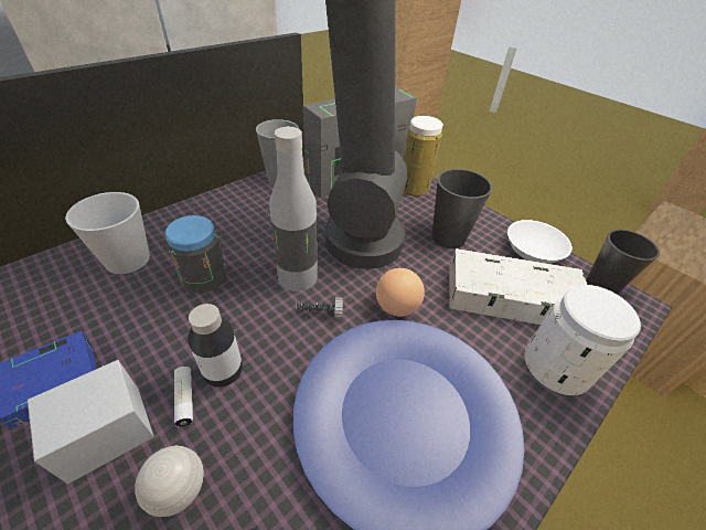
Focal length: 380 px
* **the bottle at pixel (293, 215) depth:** 46.5 cm.
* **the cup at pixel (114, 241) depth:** 51.6 cm.
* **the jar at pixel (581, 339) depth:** 40.0 cm.
